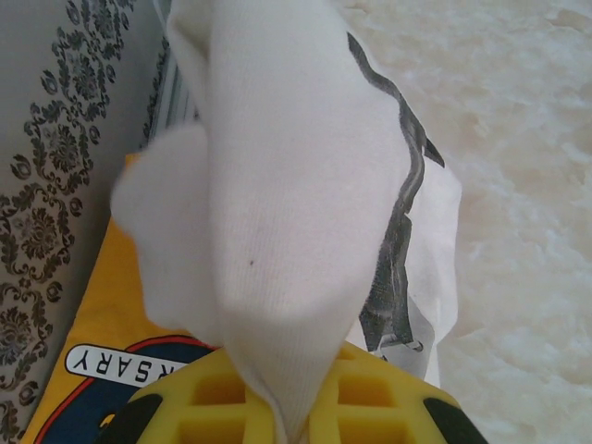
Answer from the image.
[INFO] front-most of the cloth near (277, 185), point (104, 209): the cloth near (277, 185)
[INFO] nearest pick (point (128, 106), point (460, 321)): point (460, 321)
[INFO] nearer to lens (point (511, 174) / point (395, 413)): point (395, 413)
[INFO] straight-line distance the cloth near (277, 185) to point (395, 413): 43 millimetres
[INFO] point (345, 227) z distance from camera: 66 millimetres
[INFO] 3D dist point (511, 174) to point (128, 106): 341 millimetres
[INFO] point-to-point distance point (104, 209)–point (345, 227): 274 millimetres
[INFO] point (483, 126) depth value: 324 millimetres
